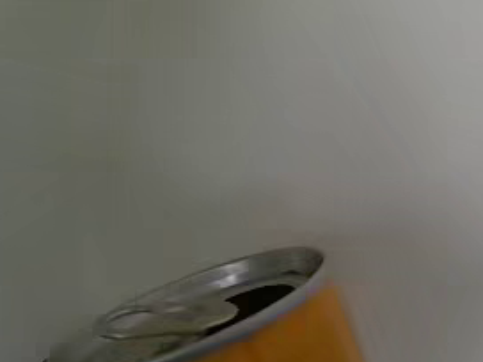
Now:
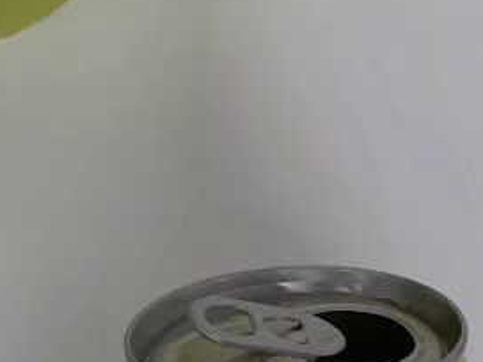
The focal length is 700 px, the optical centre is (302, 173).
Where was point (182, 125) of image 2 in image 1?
[407, 91]
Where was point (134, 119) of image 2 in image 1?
[324, 56]
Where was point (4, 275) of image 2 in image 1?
[11, 336]
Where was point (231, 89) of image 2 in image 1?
out of view
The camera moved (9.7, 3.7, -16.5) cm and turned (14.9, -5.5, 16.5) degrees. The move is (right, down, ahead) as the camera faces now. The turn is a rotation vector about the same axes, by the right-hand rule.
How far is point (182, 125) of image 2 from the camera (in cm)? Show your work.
In image 1: (407, 91)
Lens distortion: small
With the camera's turn undone = (407, 91) rotated by (-14.9, 5.5, -16.5) degrees = (474, 235)
Disparity in x = 474 − 182 = 292 px
Pixels from centre = 474 − 302 = 172 px
Depth = (focal length × move right − pixels from centre × move ahead) ÷ disparity = (700 × 9.7 − 172 × (-16.5)) ÷ 292 = (6790 − (-2838)) ÷ 292 = 9628 ÷ 292 = 33.0 cm
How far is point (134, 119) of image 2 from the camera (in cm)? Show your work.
In image 1: (324, 56)
Lens distortion: small
With the camera's turn undone = (324, 56) rotated by (-14.9, 5.5, -16.5) degrees = (383, 226)
Disparity in x = 383 − 134 = 249 px
Pixels from centre = 383 − 302 = 81 px
Depth = (focal length × move right − pixels from centre × move ahead) ÷ disparity = (700 × 9.7 − 81 × (-16.5)) ÷ 249 = (6790 − (-1336.5)) ÷ 249 = 8126.5 ÷ 249 = 32.6 cm
